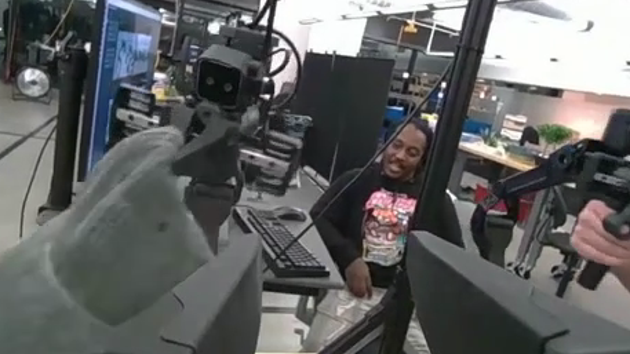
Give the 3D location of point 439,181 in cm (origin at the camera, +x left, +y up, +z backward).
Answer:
(-20.2, -0.6, -74.6)

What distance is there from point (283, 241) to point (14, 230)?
2.62 m

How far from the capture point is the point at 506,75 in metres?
5.07

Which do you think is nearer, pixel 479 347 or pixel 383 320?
pixel 479 347

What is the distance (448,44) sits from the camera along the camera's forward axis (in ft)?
17.35

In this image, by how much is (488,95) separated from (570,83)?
814mm

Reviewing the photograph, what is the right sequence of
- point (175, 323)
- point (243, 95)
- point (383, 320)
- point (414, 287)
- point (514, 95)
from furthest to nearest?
1. point (514, 95)
2. point (383, 320)
3. point (243, 95)
4. point (414, 287)
5. point (175, 323)

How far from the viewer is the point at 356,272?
1.67 m

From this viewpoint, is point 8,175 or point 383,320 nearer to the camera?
point 383,320

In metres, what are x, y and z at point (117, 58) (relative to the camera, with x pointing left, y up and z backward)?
(0.491, 0.296, -1.079)

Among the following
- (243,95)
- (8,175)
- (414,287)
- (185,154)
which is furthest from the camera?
(8,175)

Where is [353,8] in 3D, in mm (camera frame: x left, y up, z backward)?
(-457, 2013, -5340)

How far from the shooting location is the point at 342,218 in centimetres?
186.6

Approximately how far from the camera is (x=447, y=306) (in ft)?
0.28

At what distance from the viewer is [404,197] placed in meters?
1.83

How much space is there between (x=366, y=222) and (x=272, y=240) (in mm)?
563

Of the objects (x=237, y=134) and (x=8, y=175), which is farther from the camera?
(x=8, y=175)

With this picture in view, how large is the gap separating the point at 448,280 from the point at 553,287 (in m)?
4.32

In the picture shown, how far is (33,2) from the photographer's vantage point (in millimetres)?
4892

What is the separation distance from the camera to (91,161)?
1040 mm

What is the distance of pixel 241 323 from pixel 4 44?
20.419 feet

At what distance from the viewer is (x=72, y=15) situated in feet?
16.36

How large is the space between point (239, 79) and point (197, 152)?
84 mm
